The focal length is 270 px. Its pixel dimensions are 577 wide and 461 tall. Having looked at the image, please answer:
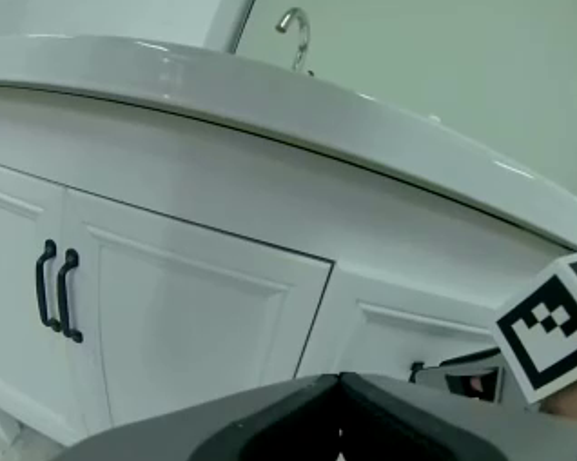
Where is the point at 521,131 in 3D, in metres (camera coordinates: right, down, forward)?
(0.860, -0.398, 0.779)

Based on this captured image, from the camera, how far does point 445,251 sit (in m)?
0.246

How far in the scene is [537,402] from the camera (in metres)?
0.102

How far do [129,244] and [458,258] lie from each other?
0.339 meters

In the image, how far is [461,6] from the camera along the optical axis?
0.700 meters

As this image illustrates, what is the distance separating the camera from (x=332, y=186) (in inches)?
9.51

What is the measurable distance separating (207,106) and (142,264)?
0.563ft

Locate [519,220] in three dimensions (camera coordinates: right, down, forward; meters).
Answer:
(0.216, -0.013, 0.202)

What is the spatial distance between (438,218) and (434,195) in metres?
0.024

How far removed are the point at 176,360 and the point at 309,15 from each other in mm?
966

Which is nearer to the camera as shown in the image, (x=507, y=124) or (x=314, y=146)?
(x=314, y=146)

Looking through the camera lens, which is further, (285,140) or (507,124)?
(507,124)

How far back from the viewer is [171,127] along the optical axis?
241 millimetres

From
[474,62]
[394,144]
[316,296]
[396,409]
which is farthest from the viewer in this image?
[474,62]

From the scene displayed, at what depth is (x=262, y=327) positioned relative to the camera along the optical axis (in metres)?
0.280

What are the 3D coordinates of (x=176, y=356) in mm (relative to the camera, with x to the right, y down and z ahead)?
(-135, 145, 299)

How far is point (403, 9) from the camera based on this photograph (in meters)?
0.726

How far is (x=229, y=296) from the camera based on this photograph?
274mm

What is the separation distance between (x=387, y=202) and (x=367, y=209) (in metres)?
0.020

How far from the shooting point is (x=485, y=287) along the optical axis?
25.2 centimetres

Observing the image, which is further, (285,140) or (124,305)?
(124,305)

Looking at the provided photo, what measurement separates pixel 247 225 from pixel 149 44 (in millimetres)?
175

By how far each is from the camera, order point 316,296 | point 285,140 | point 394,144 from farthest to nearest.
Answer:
point 316,296, point 285,140, point 394,144
